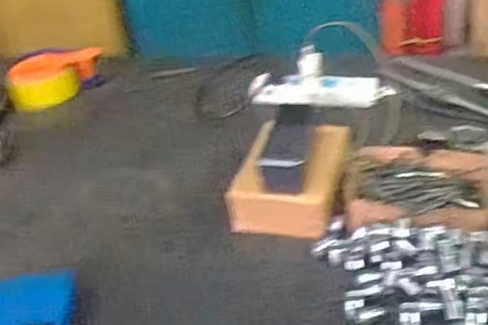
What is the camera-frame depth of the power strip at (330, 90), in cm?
98.1
